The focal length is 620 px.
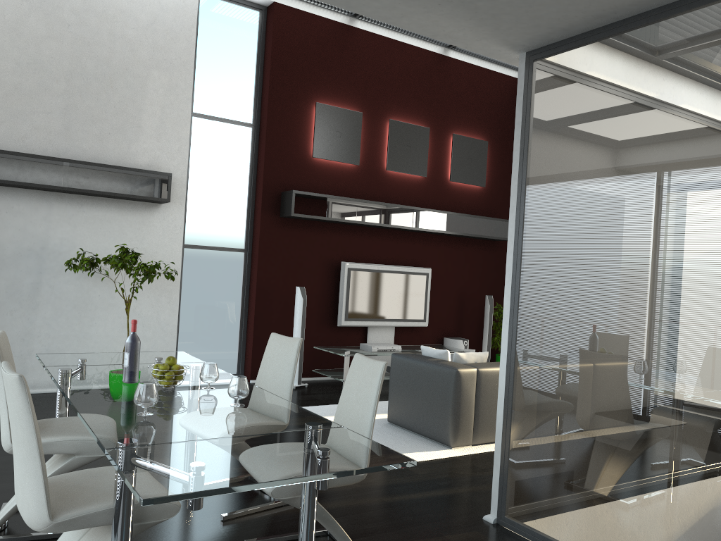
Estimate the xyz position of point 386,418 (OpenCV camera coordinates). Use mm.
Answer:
(244, 1407, 5928)

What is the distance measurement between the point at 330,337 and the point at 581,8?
5.57m

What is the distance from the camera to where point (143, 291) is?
6655 mm

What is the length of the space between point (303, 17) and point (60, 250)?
12.8ft

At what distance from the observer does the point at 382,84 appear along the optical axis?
8.23 metres

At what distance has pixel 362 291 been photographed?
793 cm

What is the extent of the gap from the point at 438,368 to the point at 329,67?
435 cm

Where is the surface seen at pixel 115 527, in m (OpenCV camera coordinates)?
(-0.86, 0.90, 2.19)

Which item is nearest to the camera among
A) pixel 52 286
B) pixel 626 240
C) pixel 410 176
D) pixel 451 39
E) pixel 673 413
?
pixel 673 413

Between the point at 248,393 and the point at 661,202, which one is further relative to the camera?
the point at 248,393

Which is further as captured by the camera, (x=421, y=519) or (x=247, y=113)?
(x=247, y=113)

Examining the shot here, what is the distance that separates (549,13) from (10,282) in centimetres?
536

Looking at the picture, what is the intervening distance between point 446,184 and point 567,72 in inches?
219

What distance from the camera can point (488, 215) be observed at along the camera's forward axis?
9.33 metres

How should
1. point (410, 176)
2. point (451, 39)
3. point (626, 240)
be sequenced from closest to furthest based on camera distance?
point (626, 240), point (451, 39), point (410, 176)

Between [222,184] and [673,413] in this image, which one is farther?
[222,184]

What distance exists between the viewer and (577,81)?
3274mm

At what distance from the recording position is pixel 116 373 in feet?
11.4

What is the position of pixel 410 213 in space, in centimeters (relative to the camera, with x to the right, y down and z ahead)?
(66, -75, 818)

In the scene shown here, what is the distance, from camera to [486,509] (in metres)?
3.77

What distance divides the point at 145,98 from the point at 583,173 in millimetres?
4992

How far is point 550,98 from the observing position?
3.41 m

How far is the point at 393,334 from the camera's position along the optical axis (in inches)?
330
